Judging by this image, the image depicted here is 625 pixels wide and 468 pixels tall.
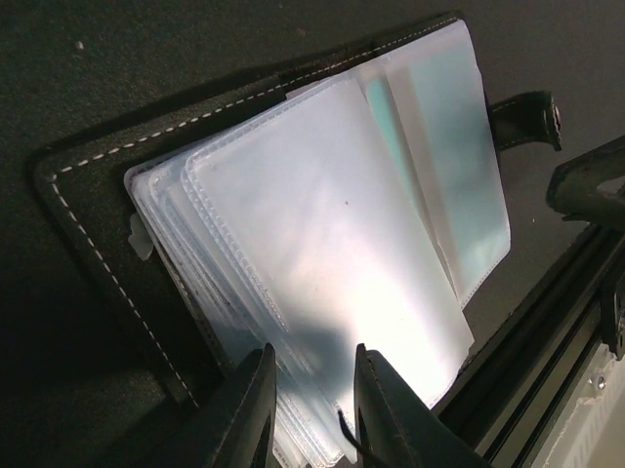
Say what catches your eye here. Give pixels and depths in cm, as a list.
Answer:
- black stitched cover [89, 224]: 7.7 cm

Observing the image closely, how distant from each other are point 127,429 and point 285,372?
0.037 m

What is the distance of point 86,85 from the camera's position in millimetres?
75

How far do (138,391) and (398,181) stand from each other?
8.7 centimetres

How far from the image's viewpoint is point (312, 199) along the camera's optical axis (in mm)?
92

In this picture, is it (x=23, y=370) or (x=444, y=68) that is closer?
(x=23, y=370)

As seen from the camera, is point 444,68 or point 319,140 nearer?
point 319,140

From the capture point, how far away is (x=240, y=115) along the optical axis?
9.6 cm

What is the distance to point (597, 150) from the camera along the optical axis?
0.123m

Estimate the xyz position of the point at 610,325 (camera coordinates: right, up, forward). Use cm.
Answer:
(22.5, -6.7, 28.7)

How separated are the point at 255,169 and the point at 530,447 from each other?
0.780ft

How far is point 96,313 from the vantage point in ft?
0.258

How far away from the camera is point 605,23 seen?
0.258 m

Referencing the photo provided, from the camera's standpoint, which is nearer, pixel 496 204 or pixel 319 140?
pixel 319 140

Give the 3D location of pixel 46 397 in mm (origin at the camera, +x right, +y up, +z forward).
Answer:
(-52, -31, 74)

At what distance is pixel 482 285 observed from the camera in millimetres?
176

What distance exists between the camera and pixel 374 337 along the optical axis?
10.8cm
